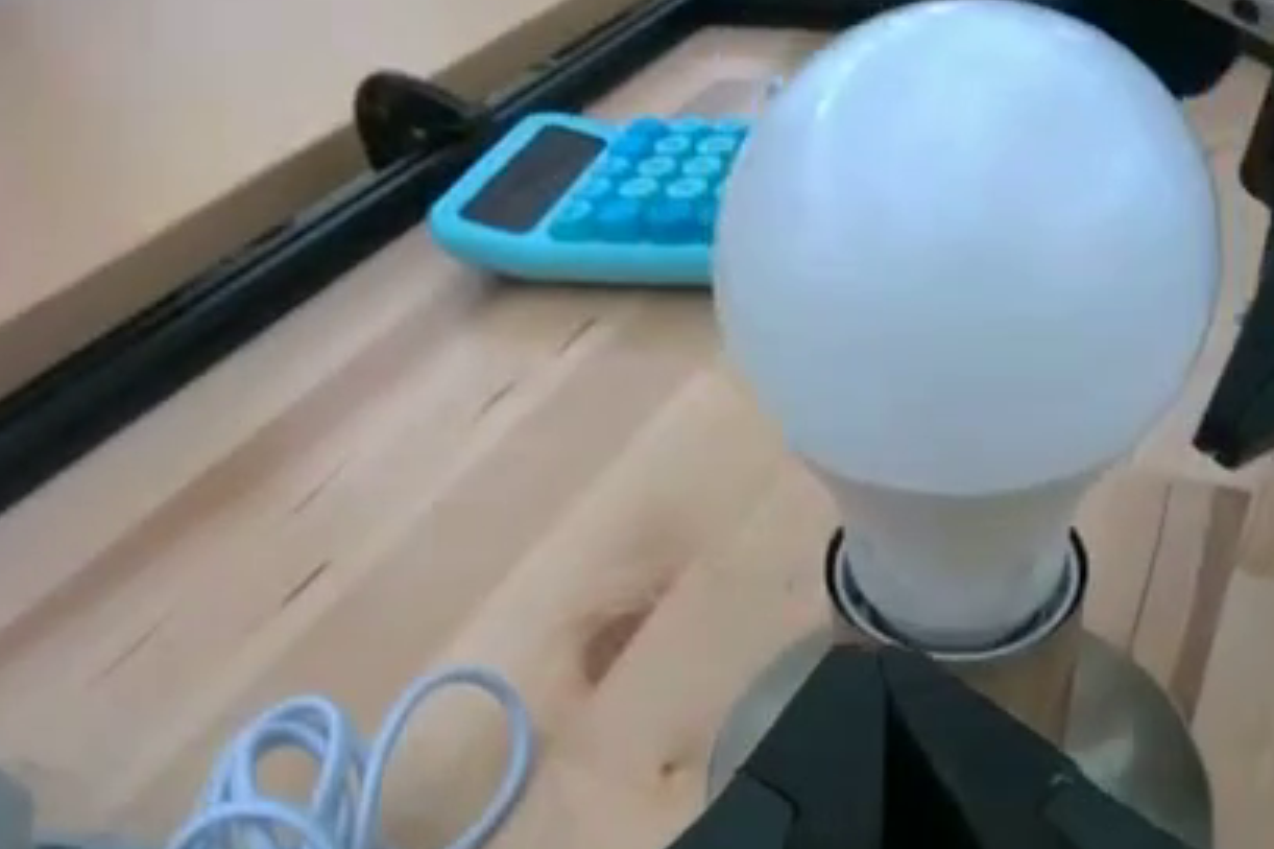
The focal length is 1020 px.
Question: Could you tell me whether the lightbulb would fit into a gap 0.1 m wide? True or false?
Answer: True.

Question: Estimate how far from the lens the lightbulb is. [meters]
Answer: 0.099 m.

